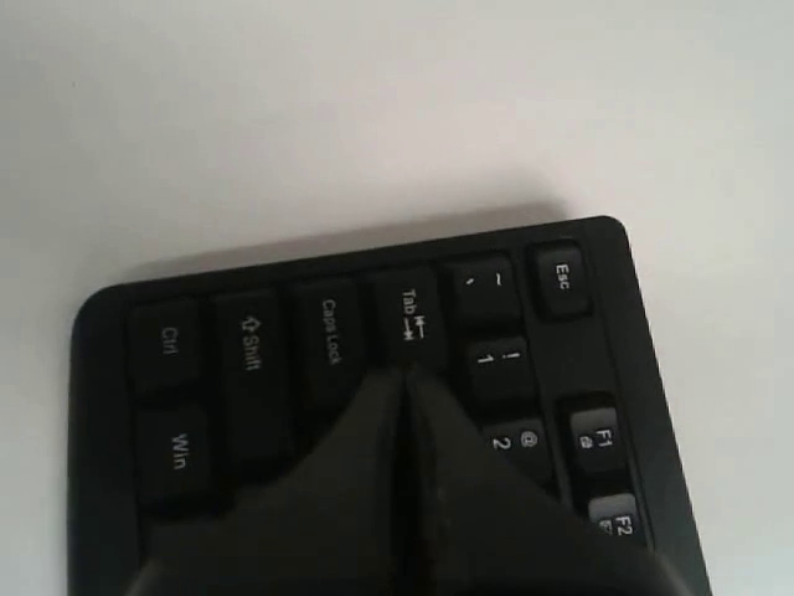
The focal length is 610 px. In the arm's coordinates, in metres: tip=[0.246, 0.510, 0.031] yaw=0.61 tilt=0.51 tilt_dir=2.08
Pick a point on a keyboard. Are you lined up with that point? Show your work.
Keyboard: at (214, 378)
Going straight down, the gripper lands at: (390, 425)
Gap right in the picture ≈ -0.042 m
Gap up in the picture ≈ 0.012 m
Picture right, in the arm's axes = (cos(yaw), sin(yaw)) = (cos(0.61), sin(0.61)) = (0.820, 0.573)
Picture up, in the arm's axes = (-sin(yaw), cos(yaw)) = (-0.573, 0.820)
Move = gap right * picture right + gap up * picture up = -0.042 * (0.820, 0.573) + 0.012 * (-0.573, 0.820) = (-0.041, -0.014) m
Goal = tip + move = (0.246, 0.510) + (-0.041, -0.014) = (0.205, 0.496) m
Length of the move = sqrt((-0.041)^2 + (-0.014)^2) = 0.043 m
Lined up (within 0.02 m)? 0.043 >= 0.02, so no
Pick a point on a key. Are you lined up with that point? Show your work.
Key: at (164, 329)
Going straight down, the gripper lands at: (390, 425)
Gap right in the picture ≈ -0.054 m
Gap up in the picture ≈ 0.023 m
Picture right, in the arm's axes = (cos(yaw), sin(yaw)) = (cos(0.61), sin(0.61)) = (0.820, 0.573)
Picture up, in the arm's axes = (-sin(yaw), cos(yaw)) = (-0.573, 0.820)
Move = gap right * picture right + gap up * picture up = -0.054 * (0.820, 0.573) + 0.023 * (-0.573, 0.820) = (-0.057, -0.012) m
Goal = tip + move = (0.246, 0.510) + (-0.057, -0.012) = (0.189, 0.498) m
Length of the move = sqrt((-0.057)^2 + (-0.012)^2) = 0.058 m
Lined up (within 0.02 m)? 0.058 >= 0.02, so no
